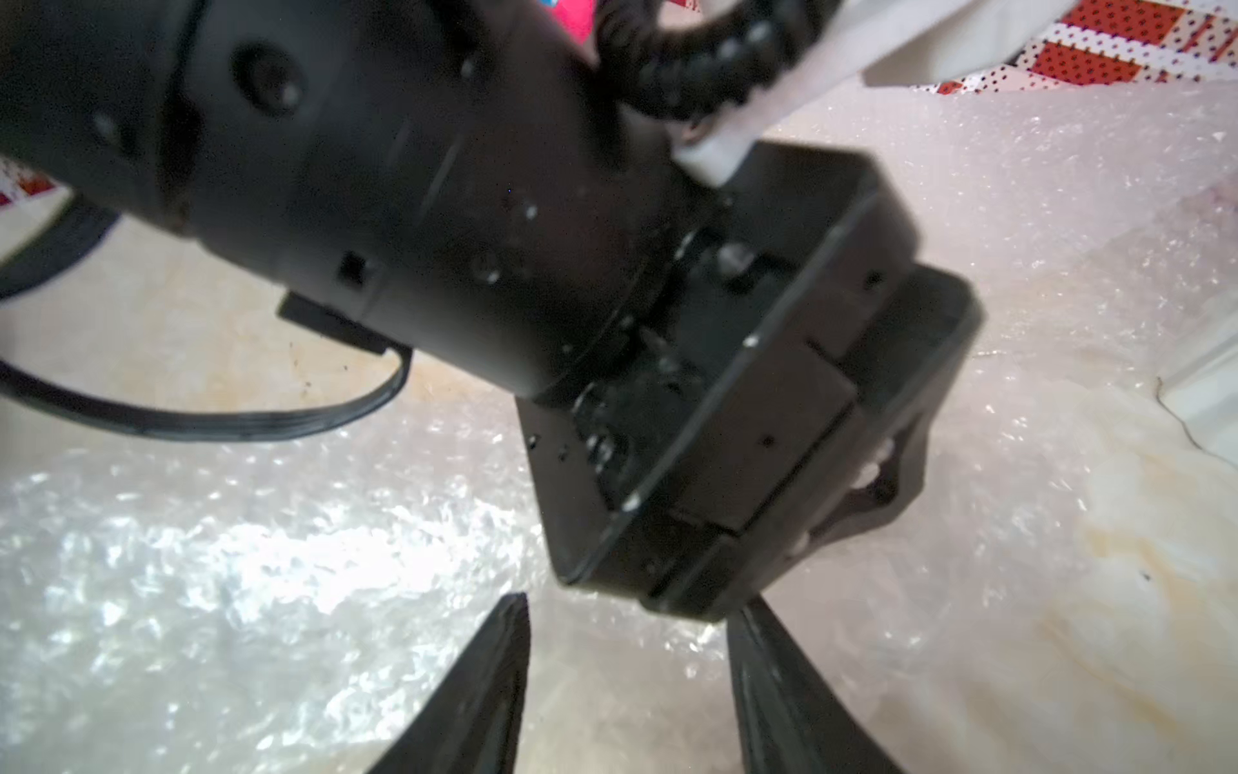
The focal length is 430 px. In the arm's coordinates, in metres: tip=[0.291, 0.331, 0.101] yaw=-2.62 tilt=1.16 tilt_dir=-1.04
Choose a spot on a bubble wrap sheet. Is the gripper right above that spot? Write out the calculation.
Bubble wrap sheet: at (247, 600)
Going straight down, the gripper lands at: (628, 685)
Offset right in the picture ≈ -0.160 m
Offset up in the picture ≈ 0.027 m
Picture right, in the arm's axes = (cos(yaw), sin(yaw)) = (cos(-2.62), sin(-2.62)) = (-0.867, -0.498)
Picture up, in the arm's axes = (-sin(yaw), cos(yaw)) = (0.498, -0.867)
Move = offset right × picture right + offset up × picture up = -0.160 × (-0.867, -0.498) + 0.027 × (0.498, -0.867) = (0.152, 0.056) m
Goal = tip + move = (0.291, 0.331) + (0.152, 0.056) = (0.443, 0.387) m
Length of the move = √(0.152² + 0.056²) = 0.162 m
Lined up (within 0.02 m)? 0.162 ≥ 0.02, so no
